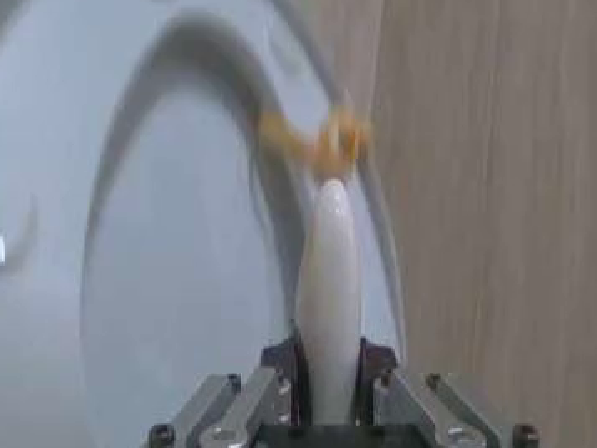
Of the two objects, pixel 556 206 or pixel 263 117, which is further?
pixel 556 206

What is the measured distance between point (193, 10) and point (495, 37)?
0.547 m

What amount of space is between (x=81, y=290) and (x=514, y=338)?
0.577 metres

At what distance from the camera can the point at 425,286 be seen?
2.769ft

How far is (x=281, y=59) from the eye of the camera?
51.8 centimetres

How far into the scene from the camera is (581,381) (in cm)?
64.6

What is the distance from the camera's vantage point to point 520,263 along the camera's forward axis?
731 millimetres

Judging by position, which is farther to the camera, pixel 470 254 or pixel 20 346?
pixel 470 254

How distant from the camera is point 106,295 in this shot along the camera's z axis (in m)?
0.347

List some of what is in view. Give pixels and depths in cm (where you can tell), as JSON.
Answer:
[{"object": "raised toilet lid", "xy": [17, 288], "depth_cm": 28.8}, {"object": "handle", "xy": [330, 288]}]

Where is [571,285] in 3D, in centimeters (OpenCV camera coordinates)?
(34.1, 5.7, 67.5)

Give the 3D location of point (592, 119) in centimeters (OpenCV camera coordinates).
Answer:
(37.9, -10.2, 68.8)

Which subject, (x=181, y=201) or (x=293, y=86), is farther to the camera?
(x=293, y=86)

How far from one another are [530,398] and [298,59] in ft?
1.452

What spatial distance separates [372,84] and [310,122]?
0.477m

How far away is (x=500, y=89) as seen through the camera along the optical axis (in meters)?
0.803

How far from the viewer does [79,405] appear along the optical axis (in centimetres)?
29.4

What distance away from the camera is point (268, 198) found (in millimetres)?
494
